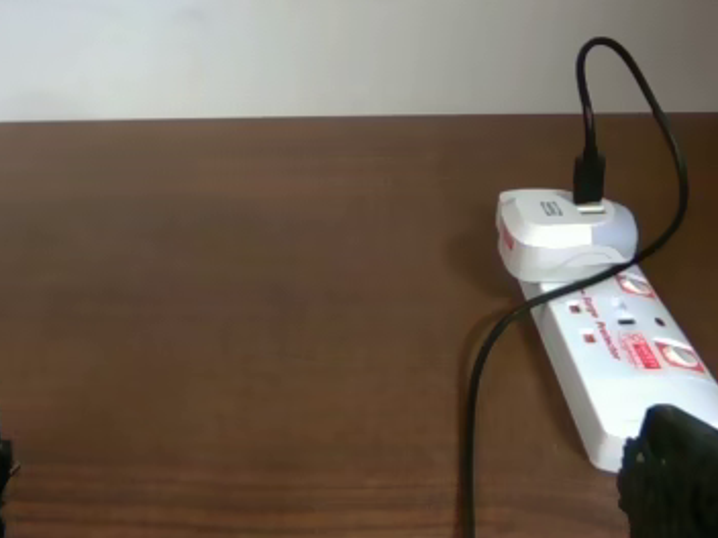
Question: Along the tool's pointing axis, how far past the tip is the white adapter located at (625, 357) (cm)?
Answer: 17.7cm

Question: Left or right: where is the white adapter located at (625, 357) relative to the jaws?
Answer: Right

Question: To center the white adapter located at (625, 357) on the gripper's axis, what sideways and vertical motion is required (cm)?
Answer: Right by 14.0cm / down by 12.9cm

